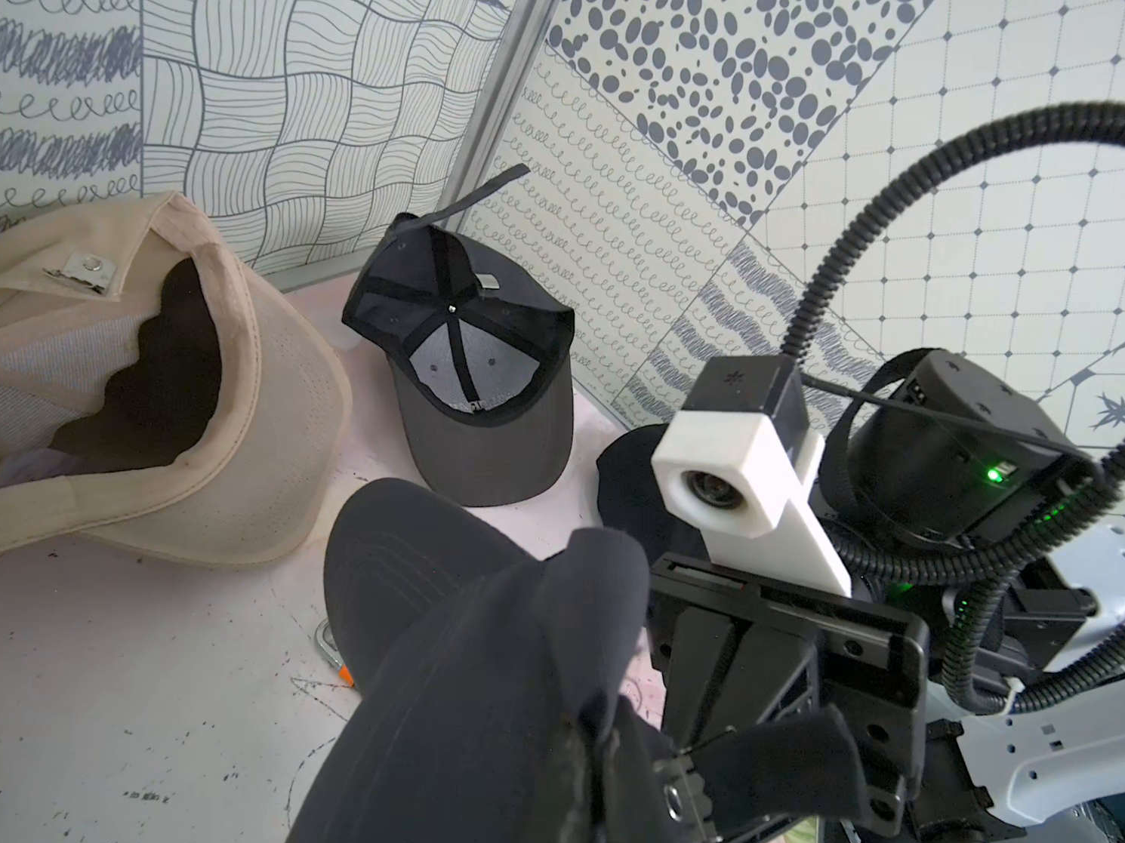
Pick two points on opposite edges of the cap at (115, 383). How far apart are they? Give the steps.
True size: about 17.5 cm
Endpoints: (114, 200), (116, 544)
Apparent size = sqrt((116 - 114)^2 + (544 - 200)^2) = 344 px
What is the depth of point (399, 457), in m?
0.46
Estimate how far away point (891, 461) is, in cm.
19.9
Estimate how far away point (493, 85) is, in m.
0.62
